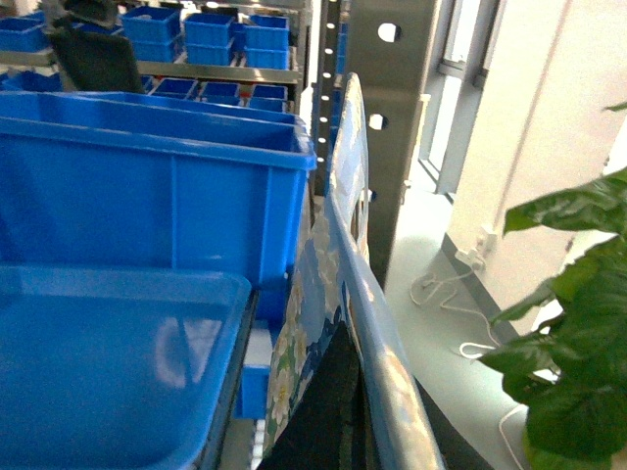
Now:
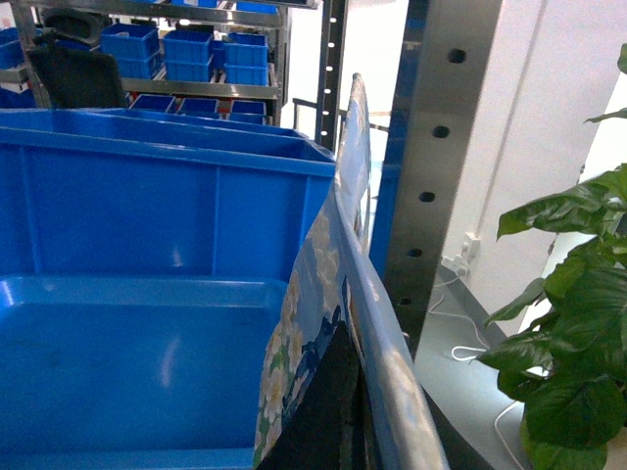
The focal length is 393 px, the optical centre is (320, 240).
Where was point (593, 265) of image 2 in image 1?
[607, 267]
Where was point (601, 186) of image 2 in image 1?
[619, 181]
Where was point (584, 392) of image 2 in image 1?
[589, 400]
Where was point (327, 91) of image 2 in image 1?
[327, 75]
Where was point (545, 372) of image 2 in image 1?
[554, 376]
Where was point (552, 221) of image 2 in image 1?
[562, 218]
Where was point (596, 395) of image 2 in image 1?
[602, 404]
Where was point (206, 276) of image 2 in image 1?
[165, 269]
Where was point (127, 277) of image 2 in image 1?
[88, 268]
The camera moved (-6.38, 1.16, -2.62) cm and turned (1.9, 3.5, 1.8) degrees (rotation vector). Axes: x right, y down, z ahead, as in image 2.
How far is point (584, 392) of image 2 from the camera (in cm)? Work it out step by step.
Match in image 1: (589, 400)
Lens distortion: small
Corrected for the turn = (589, 400) rotated by (-1.9, -3.5, -1.8) degrees = (563, 401)
Parallax in x = 563 - 584 = -21 px
Pixels from centre = 563 - 320 = 243 px
Depth = (focal length * move right - pixels from centre * move ahead) / parallax = (393 * (-6.38) - 243 * (-2.62)) / (-21) = (-2507.34 - (-636.66)) / (-21) = -1870.68 / (-21) = 89.1 cm
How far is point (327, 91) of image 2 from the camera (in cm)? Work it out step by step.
Match in image 1: (327, 75)
Lens distortion: small
Corrected for the turn = (327, 75) rotated by (-1.9, -3.5, -1.8) degrees = (298, 90)
Parallax in x = 298 - 327 = -29 px
Pixels from centre = 298 - 320 = -22 px
Depth = (focal length * move right - pixels from centre * move ahead) / parallax = (393 * (-6.38) - (-22) * (-2.62)) / (-29) = (-2507.34 - 57.64) / (-29) = -2564.98 / (-29) = 88.4 cm
